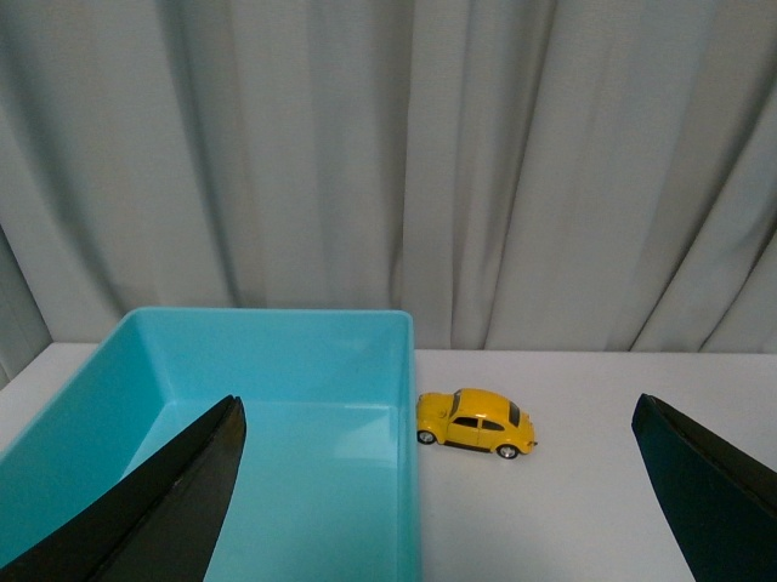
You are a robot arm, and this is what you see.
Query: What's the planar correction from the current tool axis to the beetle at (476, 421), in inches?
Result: It's 2.5 in right and 8.6 in down in the gripper's frame.
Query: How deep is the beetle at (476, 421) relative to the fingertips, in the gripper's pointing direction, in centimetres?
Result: The beetle at (476, 421) is 21.6 cm ahead.
